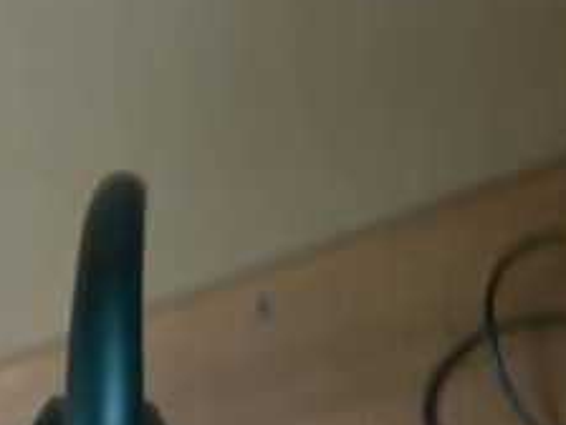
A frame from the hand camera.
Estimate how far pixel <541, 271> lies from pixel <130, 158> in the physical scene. 12 in
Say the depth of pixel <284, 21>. 20 in
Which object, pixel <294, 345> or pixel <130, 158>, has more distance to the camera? Pixel <294, 345>
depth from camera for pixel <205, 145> 23 in
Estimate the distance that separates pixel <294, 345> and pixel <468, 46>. 10 in
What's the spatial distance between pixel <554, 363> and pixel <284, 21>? 12 in
